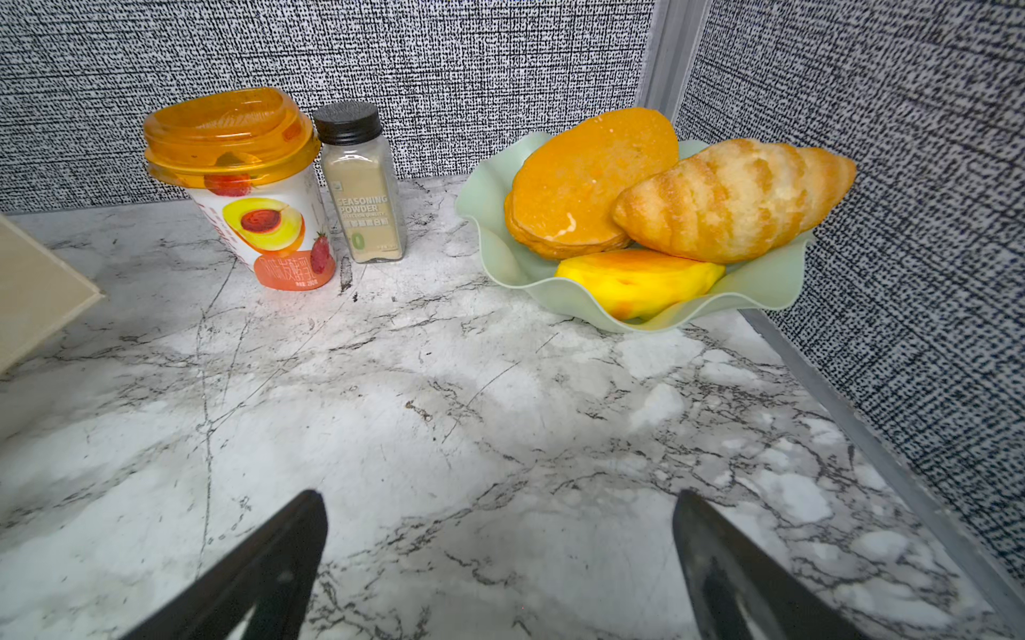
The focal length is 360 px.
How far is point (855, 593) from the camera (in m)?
0.149
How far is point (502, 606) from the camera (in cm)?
14.8
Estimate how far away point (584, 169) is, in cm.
26.7
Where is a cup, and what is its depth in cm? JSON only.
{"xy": [244, 189], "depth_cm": 21.6}
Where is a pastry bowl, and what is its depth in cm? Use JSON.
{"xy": [765, 288], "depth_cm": 20.1}
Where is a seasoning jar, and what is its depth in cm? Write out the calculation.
Pixel: (363, 189)
Endpoints: (329, 188), (394, 176)
Apparent size = sqrt((394 - 329)^2 + (188 - 176)^2) = 66 px
Real size: about 4.7 cm
Distance = focal length * real size / apparent size = 360 * 4.7 / 66 = 25.6 cm
